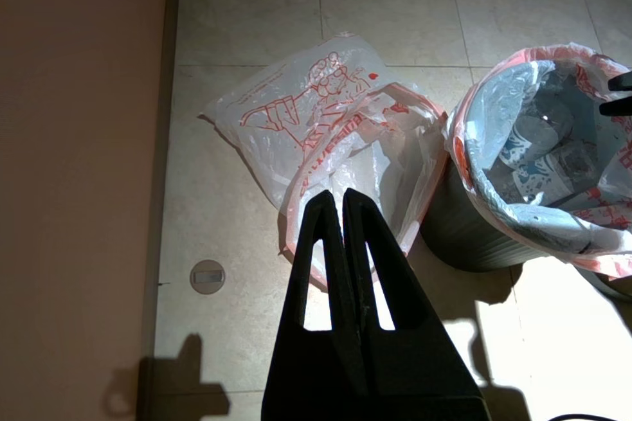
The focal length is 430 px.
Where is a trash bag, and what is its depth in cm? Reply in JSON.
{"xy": [331, 129], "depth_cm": 76.3}
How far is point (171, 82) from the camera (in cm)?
89.4
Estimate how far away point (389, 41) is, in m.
1.007
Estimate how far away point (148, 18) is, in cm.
74.5
